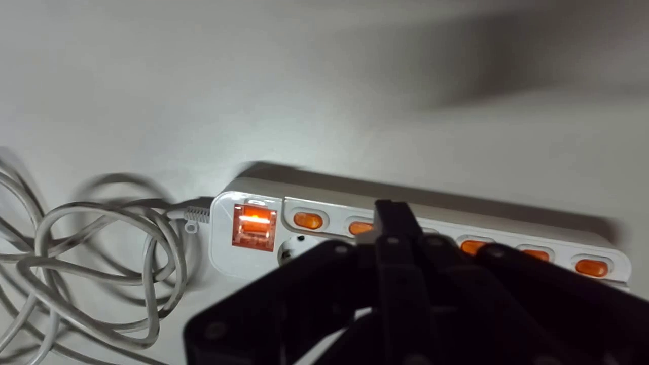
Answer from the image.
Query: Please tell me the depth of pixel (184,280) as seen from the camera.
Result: 321 millimetres
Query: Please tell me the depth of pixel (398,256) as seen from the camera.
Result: 118 millimetres
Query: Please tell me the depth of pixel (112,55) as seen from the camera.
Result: 288 millimetres
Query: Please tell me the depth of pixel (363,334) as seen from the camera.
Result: 87 millimetres
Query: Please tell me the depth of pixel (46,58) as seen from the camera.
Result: 294 millimetres
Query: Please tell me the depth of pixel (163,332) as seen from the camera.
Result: 371 millimetres
